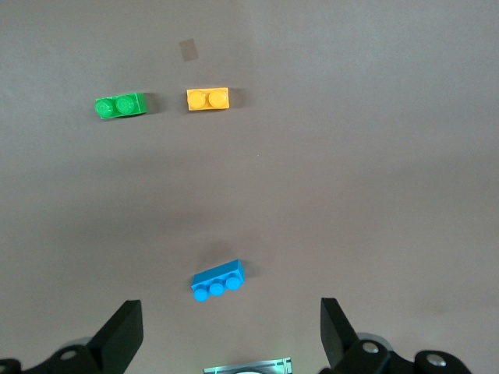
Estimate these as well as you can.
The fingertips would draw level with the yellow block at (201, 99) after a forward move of 30.1 centimeters.
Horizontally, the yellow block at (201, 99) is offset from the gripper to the left.
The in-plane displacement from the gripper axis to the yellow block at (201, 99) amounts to 6.5 centimeters left and 17.2 centimeters up.
